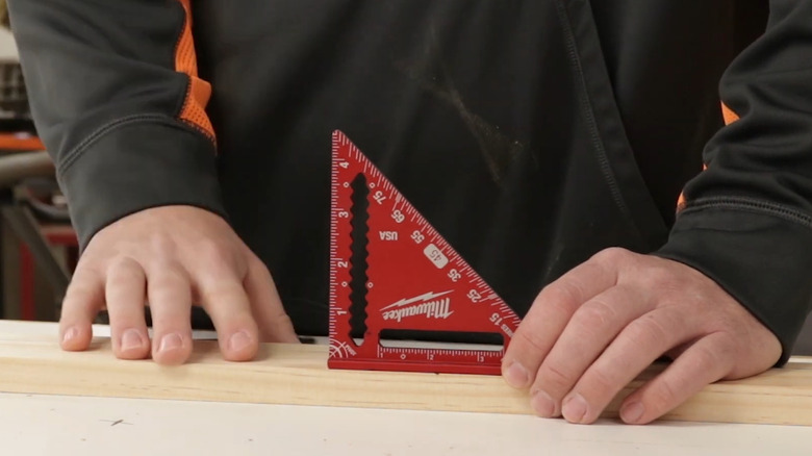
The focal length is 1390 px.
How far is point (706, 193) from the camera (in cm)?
76.3
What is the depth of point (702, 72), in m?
0.908
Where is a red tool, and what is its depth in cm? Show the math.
Position in the image: (401, 281)
Edges: (334, 133), (461, 373)
Size in the image = sqrt((461 - 334)^2 + (373 - 133)^2) = 272 px
Real size: about 13.9 cm
Depth = focal length * real size / size in the image = 1390 * 13.9 / 272 = 71.0 cm
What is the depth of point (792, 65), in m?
0.766
